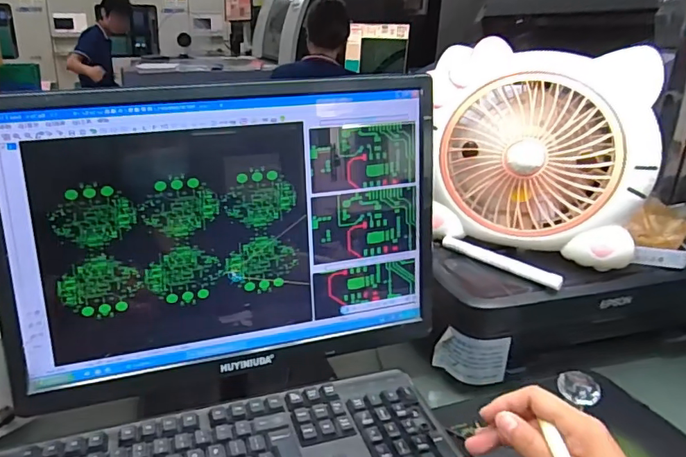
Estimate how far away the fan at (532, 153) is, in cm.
59.8
